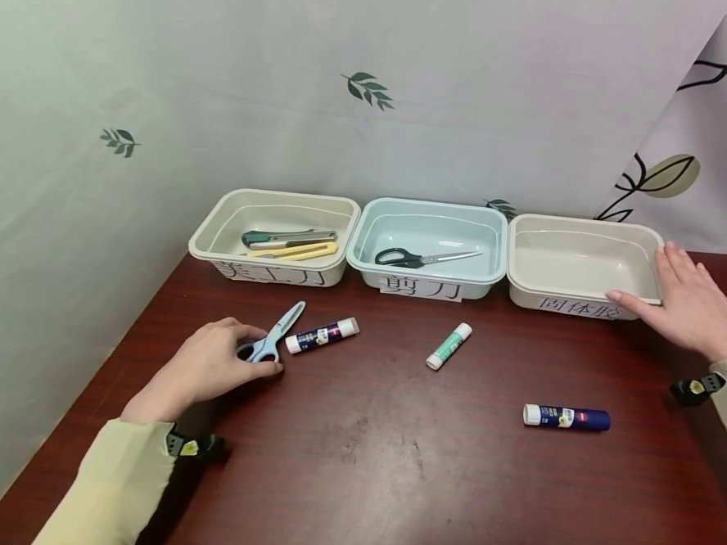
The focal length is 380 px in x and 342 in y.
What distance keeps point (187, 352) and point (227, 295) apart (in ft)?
0.586

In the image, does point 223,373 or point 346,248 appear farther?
point 346,248

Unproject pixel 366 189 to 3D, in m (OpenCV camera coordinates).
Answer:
(0.007, -0.151, 0.628)

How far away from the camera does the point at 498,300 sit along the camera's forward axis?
549 millimetres

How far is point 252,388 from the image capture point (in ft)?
1.659

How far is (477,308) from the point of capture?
548 mm

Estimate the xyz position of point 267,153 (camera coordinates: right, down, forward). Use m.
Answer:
(-0.143, -0.202, 0.615)

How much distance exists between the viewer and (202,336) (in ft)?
1.513

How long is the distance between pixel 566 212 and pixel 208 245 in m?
0.560

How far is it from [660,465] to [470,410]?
0.730 ft

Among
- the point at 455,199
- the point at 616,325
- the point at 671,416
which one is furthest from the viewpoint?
the point at 455,199

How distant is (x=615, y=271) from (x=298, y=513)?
0.567 m

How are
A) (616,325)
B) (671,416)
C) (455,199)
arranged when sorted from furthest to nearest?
1. (455,199)
2. (616,325)
3. (671,416)

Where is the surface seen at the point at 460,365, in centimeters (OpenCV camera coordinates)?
(13.1, 14.0, 49.4)

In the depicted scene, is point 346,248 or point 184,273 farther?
point 184,273

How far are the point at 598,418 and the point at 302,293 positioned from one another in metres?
0.443

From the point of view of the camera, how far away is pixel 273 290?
0.608 m

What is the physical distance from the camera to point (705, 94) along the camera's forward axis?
37.7 cm

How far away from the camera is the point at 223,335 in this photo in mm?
459

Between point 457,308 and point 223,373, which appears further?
point 457,308

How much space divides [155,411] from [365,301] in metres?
0.287

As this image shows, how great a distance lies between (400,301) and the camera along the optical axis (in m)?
0.570

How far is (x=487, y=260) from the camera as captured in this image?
0.570 m
